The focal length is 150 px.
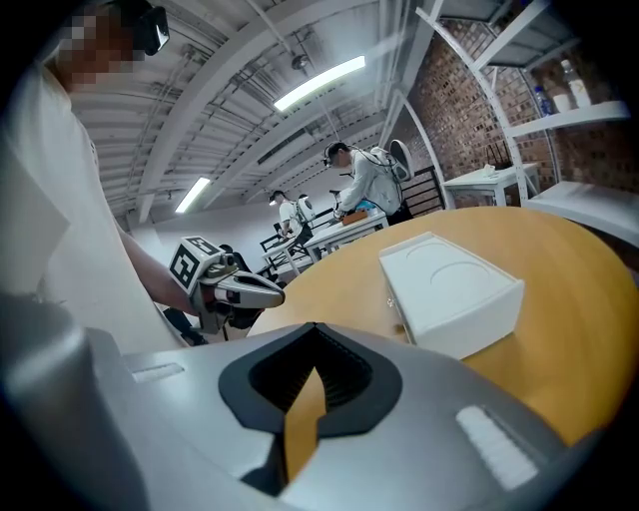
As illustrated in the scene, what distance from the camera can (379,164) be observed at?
1129 mm

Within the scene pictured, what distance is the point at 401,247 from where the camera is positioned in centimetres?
29.4

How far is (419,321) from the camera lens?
0.421 feet

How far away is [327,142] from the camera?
3319 millimetres

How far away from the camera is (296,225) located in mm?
2548

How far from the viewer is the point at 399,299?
0.171m

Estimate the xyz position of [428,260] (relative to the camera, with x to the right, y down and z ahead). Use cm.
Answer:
(17.9, 1.5, 21.2)

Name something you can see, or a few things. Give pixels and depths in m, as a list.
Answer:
- box (451, 289): 0.141 m

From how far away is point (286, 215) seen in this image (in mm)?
2442

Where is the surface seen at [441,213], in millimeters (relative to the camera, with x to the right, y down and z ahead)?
(581, -181, 579)

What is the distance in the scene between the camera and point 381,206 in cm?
126.7
